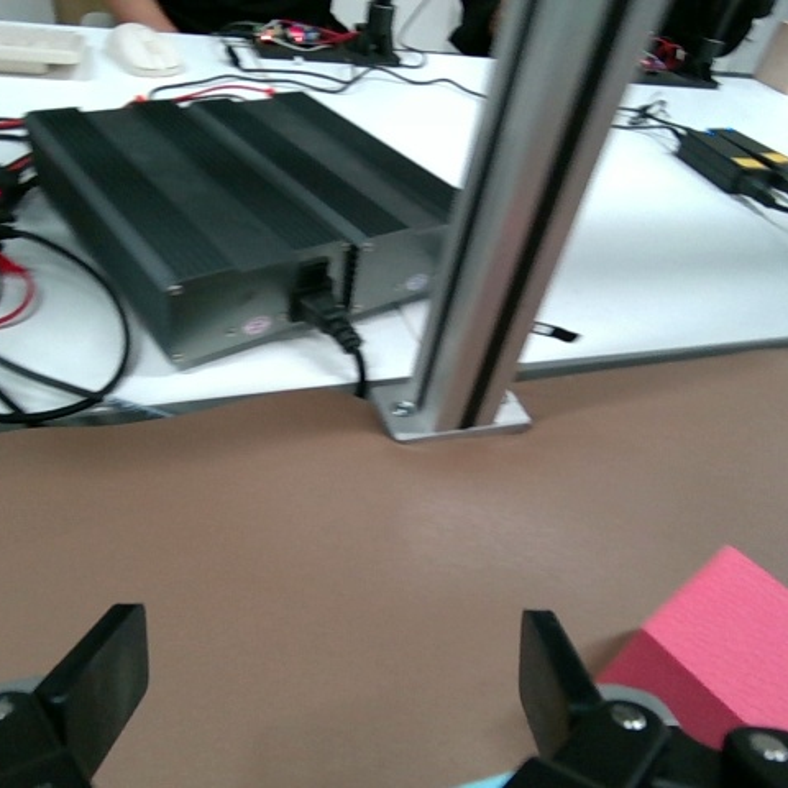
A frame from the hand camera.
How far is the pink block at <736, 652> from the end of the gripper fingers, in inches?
5.4

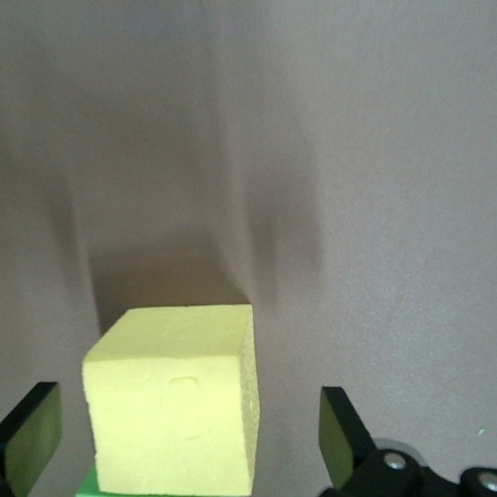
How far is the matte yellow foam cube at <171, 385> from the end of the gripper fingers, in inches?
0.8

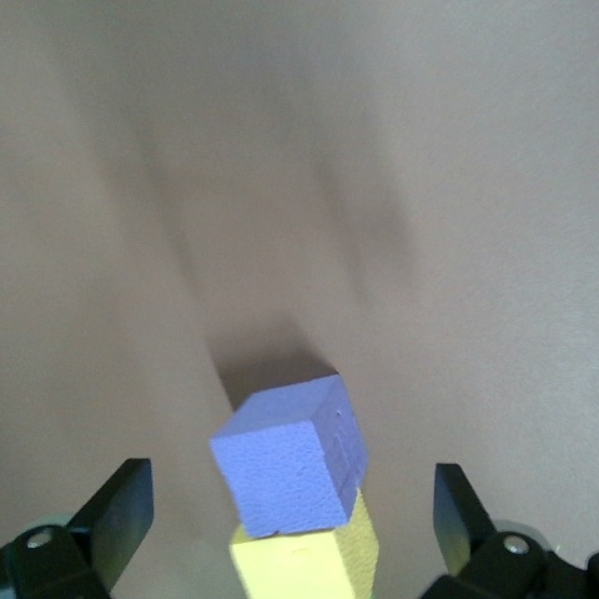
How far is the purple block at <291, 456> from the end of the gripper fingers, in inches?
2.6

